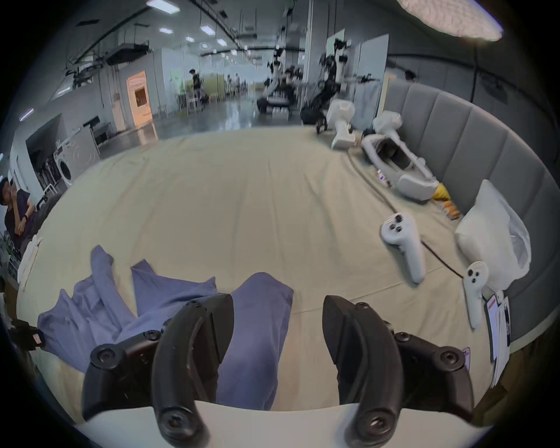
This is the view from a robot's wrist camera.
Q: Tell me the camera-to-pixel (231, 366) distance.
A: 13.3 centimeters from the camera.
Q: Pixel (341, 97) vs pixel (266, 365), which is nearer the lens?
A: It's pixel (266, 365).
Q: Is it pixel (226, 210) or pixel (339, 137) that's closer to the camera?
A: Pixel (226, 210), I think.
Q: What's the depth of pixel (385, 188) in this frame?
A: I'd estimate 37.0 centimeters.
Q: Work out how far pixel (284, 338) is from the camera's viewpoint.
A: Roughly 15.9 centimeters from the viewpoint.
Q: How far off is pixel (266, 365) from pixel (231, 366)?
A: About 3.9 centimeters apart.
